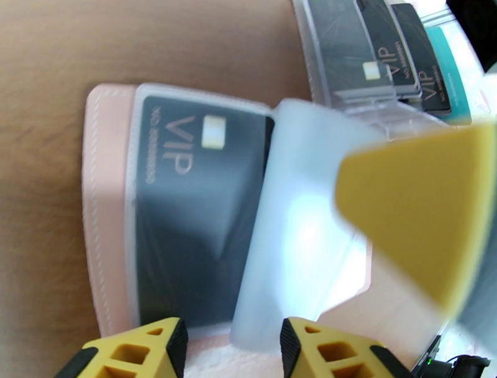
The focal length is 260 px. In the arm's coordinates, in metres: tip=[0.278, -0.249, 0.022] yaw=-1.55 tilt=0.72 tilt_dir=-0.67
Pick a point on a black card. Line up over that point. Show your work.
Black card: at (202, 152)
Spot straight below the gripper: (228, 313)
Gap right in the picture ≈ -0.013 m
Gap up in the picture ≈ 0.064 m
Picture right, in the arm's axes = (cos(yaw), sin(yaw)) = (cos(-1.55), sin(-1.55)) = (0.021, -1.000)
Picture up, in the arm's axes = (-sin(yaw), cos(yaw)) = (1.000, 0.021)
Move = gap right × picture right + gap up × picture up = -0.013 × (0.021, -1.000) + 0.064 × (1.000, 0.021) = (0.064, 0.014) m
Target = tip + move = (0.278, -0.249) + (0.064, 0.014) = (0.342, -0.235) m
Length of the move = √(0.064² + 0.014²) = 0.066 m
Lined up to begin with (within 0.02 m)? 0.066 ≥ 0.02, so no
